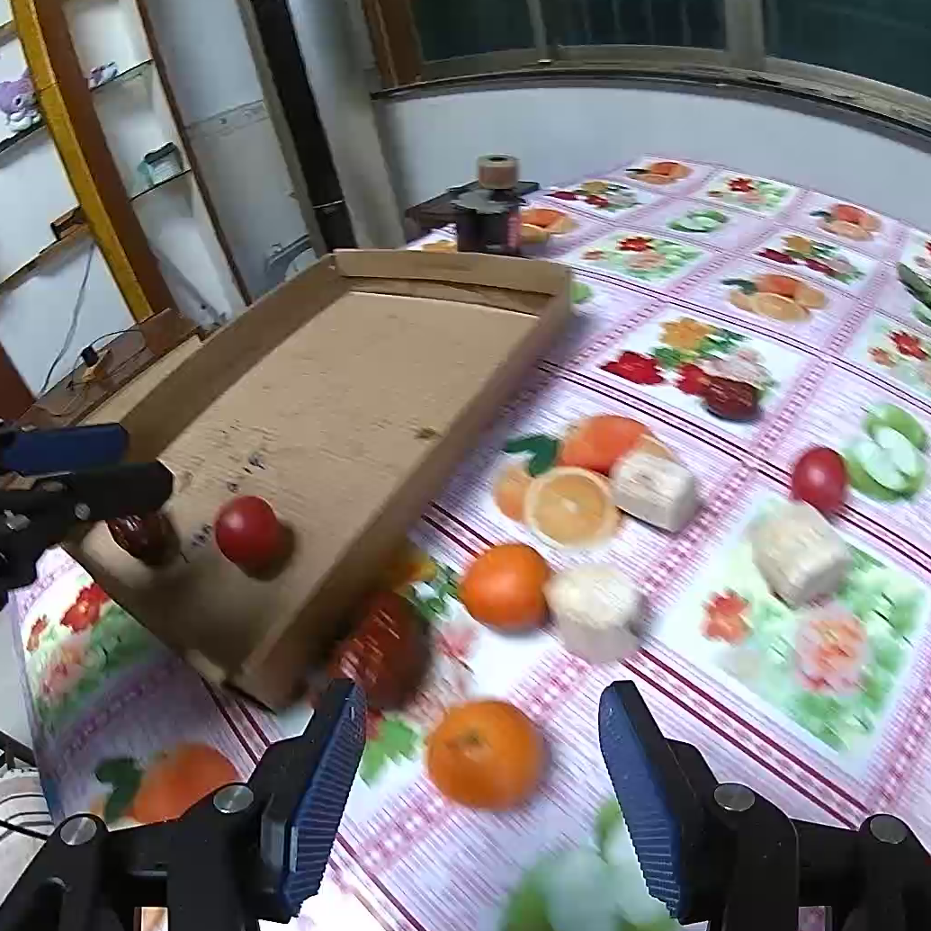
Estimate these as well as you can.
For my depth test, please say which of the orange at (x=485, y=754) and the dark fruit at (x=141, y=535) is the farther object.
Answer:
dark fruit
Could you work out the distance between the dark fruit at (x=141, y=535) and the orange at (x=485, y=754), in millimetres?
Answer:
201
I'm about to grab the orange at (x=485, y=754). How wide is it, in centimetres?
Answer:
3.8
